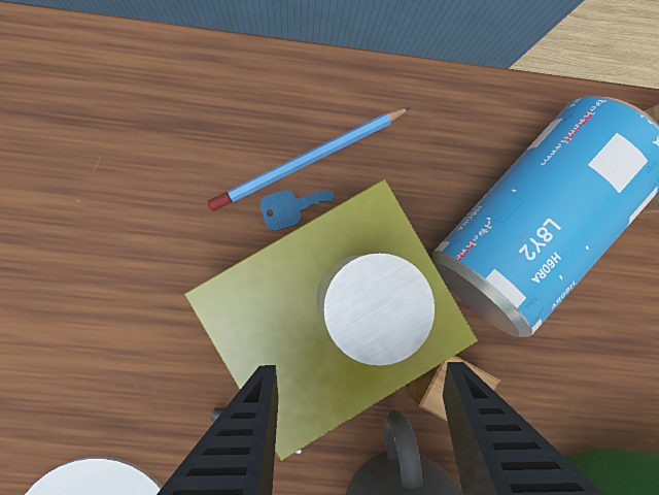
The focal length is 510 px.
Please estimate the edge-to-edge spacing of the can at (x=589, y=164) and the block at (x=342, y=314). ~0.3 inches
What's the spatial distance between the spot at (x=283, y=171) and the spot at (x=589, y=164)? ~6.3 inches
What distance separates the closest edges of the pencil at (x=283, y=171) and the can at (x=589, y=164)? ~2.7 inches
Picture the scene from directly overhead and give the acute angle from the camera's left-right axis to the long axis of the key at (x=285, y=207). ~17 deg
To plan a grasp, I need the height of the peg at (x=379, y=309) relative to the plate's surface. ~2.3 inches
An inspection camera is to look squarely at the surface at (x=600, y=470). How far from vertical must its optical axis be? ~82 deg
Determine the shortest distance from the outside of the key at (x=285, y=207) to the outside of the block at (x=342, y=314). ~0.2 inches
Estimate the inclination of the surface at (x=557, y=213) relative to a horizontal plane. ~13 deg
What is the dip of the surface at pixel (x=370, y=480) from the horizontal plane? ~86 deg
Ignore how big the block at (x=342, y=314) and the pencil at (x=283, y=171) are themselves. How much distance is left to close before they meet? ~1.2 inches
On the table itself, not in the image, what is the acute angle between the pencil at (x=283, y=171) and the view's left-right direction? ~27 deg
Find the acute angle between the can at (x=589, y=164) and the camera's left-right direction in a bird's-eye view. ~47 deg
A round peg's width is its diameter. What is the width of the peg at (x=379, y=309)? ~1.6 inches
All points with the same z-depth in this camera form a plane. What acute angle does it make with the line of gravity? ~86 deg
